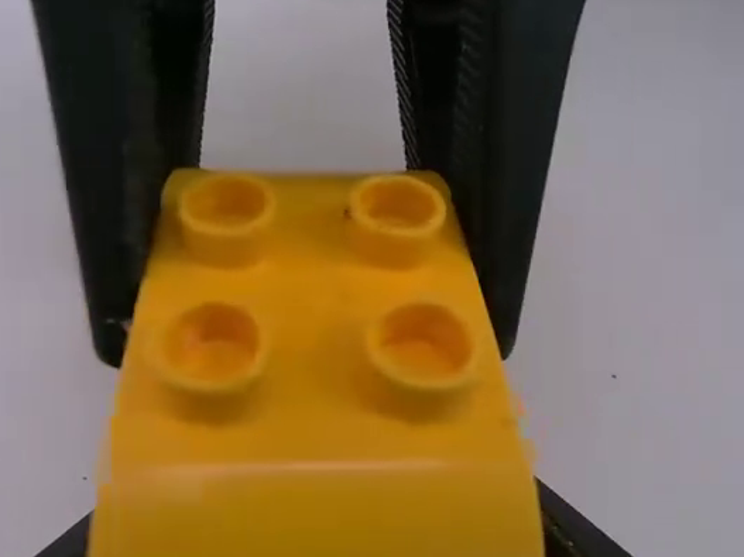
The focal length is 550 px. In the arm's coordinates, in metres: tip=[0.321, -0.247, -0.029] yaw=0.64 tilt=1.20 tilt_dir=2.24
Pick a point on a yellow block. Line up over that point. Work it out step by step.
Yellow block: pixel (316, 473)
Where the gripper would land: (329, 508)
Gap right in the picture: about 0.002 m
Gap up in the picture: about -0.019 m, after correcting for the viewing angle (in raw pixels, the point is above the landing spot)
Picture right, in the arm's axes = (cos(yaw), sin(yaw)) = (cos(0.64), sin(0.64)) = (0.802, 0.597)
Picture up, in the arm's axes = (-sin(yaw), cos(yaw)) = (-0.597, 0.802)
Move = gap right * picture right + gap up * picture up = 0.002 * (0.802, 0.597) + (-0.019) * (-0.597, 0.802) = (0.013, -0.014) m
Target = tip + move = (0.321, -0.247) + (0.013, -0.014) = (0.334, -0.261) m
Distance to move = sqrt(0.013^2 + (-0.014)^2) = 0.019 m
Lined up before the move (within 0.02 m)? 0.019 < 0.02, so yes
